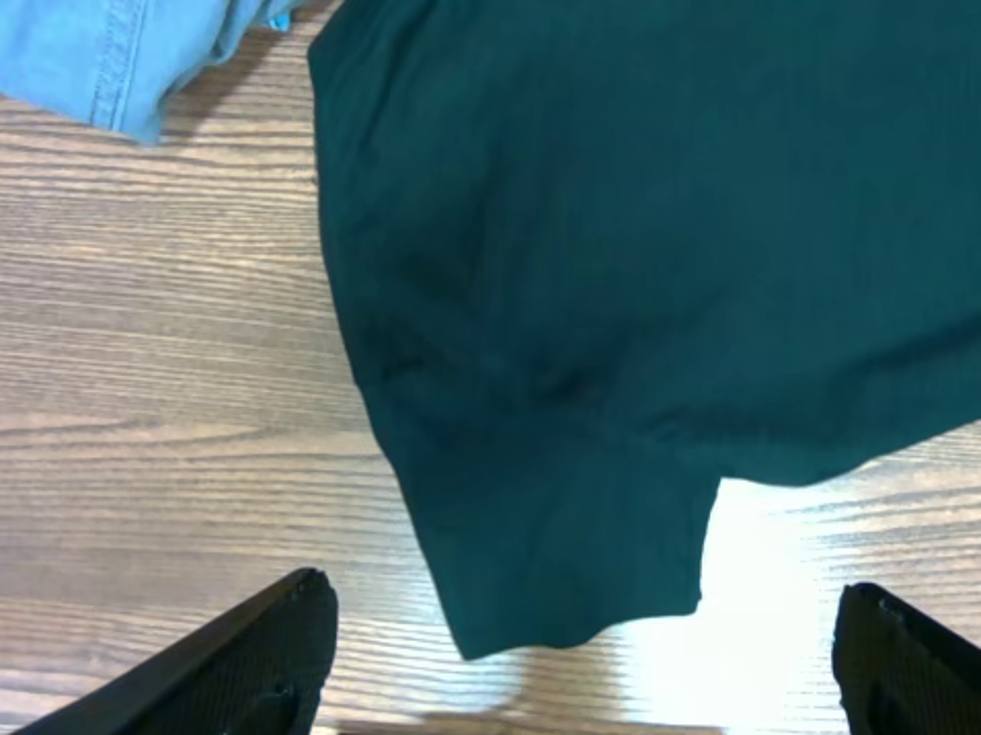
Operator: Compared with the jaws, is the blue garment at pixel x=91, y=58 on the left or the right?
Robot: I'm going with left.
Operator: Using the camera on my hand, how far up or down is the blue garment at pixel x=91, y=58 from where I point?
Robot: Nudge it 69 mm up.
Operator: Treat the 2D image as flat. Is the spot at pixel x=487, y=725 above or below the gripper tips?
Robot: The spot at pixel x=487, y=725 appears below the gripper tips in the 2D image.
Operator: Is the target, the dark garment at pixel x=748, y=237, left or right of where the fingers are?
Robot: Right, I think.
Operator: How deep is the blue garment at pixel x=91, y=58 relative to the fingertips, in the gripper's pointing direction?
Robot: Around 201 mm forward.
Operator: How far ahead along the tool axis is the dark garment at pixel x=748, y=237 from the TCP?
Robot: Looks like 261 mm.
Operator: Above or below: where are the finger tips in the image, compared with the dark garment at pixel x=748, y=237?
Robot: The finger tips appear below the dark garment at pixel x=748, y=237 in the image.
